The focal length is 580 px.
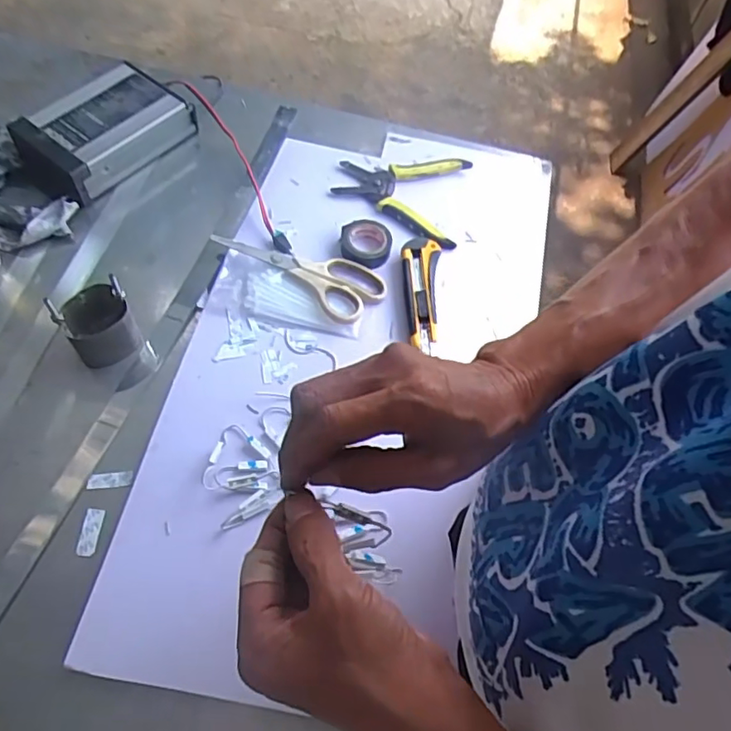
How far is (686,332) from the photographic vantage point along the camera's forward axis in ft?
0.766

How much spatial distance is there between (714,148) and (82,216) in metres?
1.623

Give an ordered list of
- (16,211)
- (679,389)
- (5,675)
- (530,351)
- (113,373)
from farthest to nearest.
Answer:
(16,211)
(113,373)
(5,675)
(530,351)
(679,389)

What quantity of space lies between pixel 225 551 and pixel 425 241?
38.2 centimetres

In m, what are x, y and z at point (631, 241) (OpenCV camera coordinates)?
(0.166, -0.077, 0.370)

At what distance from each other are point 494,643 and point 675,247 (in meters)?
0.251

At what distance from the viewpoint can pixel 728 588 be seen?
21.4cm

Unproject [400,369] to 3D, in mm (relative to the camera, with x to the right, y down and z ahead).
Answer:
(17, 2, 288)

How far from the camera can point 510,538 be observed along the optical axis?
0.306 metres

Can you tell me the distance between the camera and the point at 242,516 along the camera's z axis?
48.6 cm

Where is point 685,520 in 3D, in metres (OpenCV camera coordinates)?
(0.114, 0.055, 0.209)

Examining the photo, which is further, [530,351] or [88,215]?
[88,215]

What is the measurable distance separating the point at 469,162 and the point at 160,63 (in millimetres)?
2102

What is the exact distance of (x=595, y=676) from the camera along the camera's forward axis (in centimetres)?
24.5

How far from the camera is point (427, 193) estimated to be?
707 mm

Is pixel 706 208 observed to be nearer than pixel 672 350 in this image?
No

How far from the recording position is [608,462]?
0.858 feet

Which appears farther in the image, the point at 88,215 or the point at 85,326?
the point at 88,215

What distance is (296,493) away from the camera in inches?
11.78

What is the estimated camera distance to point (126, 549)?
0.464m

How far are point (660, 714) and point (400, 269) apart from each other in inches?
19.32

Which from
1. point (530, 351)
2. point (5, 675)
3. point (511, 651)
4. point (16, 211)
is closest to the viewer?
point (511, 651)

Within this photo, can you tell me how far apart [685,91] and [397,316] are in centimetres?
158.2
